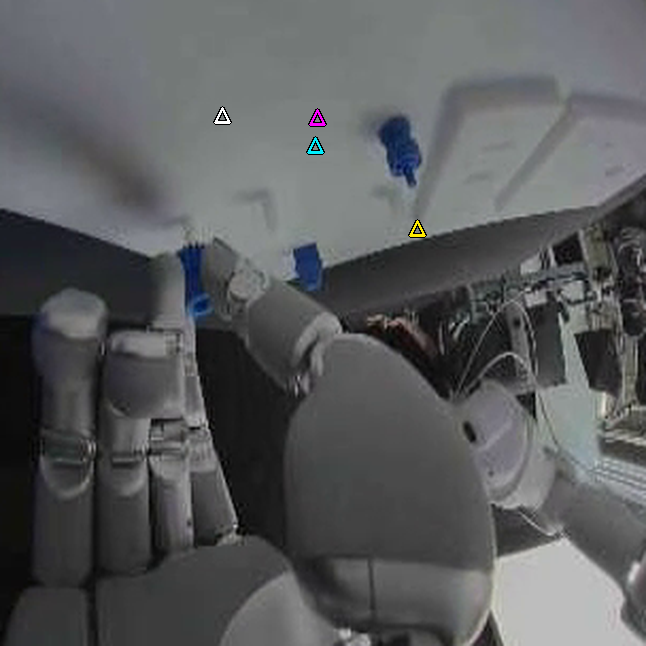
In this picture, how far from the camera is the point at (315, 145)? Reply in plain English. Roughly 11.2cm from the viewpoint.
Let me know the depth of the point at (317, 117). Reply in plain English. Around 9.7cm.
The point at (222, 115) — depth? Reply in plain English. Roughly 8.0cm from the viewpoint.
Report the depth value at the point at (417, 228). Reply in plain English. It's roughly 23.9cm from the lens.
